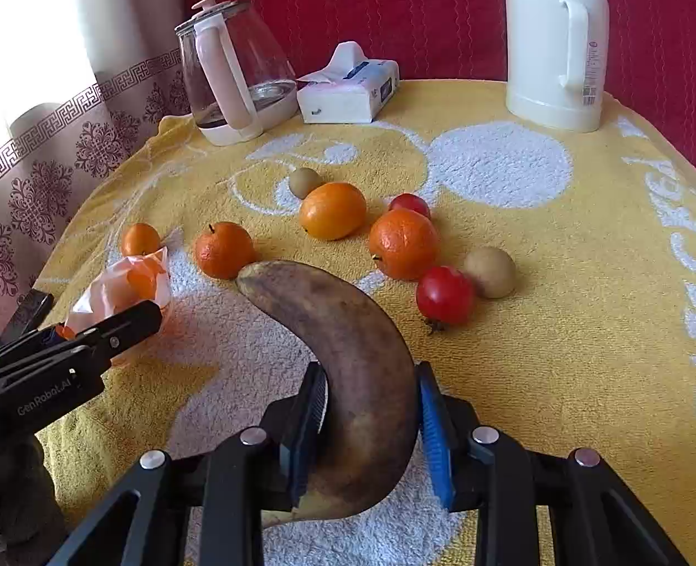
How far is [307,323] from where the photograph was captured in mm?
113

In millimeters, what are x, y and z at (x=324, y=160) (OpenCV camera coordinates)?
(-22, -111, 296)

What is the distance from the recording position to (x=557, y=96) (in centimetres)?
27.5

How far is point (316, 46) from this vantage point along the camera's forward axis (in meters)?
0.69

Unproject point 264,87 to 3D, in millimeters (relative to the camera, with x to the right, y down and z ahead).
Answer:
(-112, -257, 388)

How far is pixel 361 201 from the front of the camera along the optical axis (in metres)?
0.22

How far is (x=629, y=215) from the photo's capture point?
0.19 m

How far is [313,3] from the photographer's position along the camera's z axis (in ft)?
2.03

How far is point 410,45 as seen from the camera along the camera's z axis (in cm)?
62.9

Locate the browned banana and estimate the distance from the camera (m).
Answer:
(354,366), 0.103 m

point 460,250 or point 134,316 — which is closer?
point 134,316

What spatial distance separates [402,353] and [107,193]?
1.575ft

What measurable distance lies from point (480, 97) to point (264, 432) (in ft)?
1.47

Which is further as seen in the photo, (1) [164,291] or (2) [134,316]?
(1) [164,291]

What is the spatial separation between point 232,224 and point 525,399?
0.660 feet

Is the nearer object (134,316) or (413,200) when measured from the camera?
(134,316)

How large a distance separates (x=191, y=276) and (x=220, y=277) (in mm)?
37

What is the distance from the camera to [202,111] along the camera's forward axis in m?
0.39
